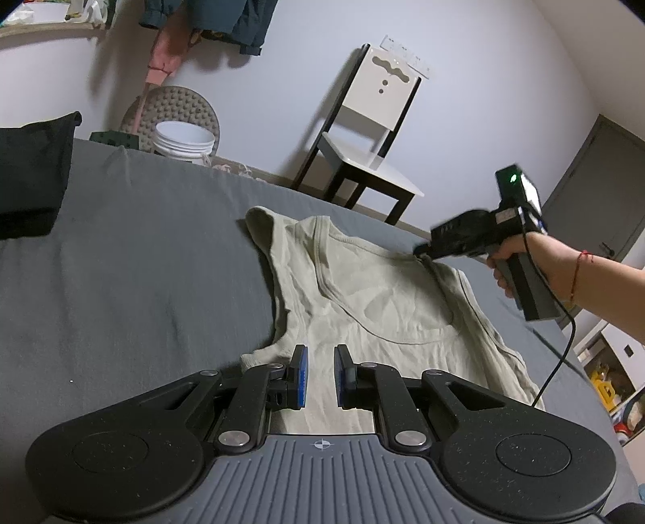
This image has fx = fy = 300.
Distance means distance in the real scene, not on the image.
<question>Find the distance between pixel column 444, row 128 and pixel column 263, row 76. Round it. Don't use digits.</question>
<answer>one hundred five centimetres</answer>
<question>Taking depth into account, what's the distance between pixel column 367, row 120 and pixel column 293, row 86? Round it. Don't use digits.</question>
<answer>forty-one centimetres</answer>
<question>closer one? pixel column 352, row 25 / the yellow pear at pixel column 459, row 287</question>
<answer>no yellow pear visible</answer>
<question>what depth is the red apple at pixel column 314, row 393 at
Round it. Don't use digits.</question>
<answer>not found</answer>
